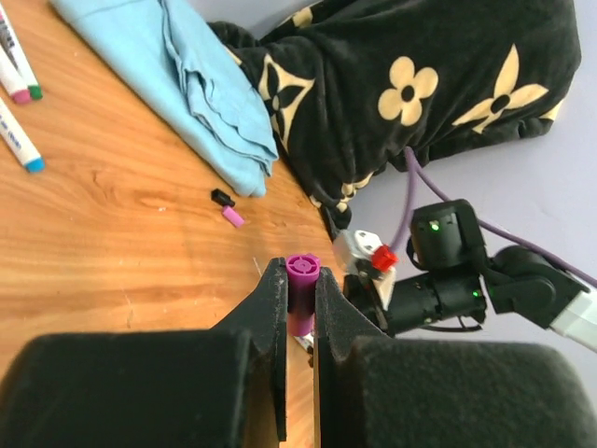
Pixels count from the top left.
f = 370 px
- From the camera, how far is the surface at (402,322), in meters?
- approximately 0.386 meters
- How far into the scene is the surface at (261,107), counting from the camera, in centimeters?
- approximately 60.1 centimeters
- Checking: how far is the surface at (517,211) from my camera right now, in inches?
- approximately 29.0 inches
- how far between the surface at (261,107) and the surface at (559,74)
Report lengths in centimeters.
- approximately 52.2 centimeters
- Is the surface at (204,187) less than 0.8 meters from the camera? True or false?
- true
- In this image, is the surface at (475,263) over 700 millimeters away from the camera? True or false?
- false
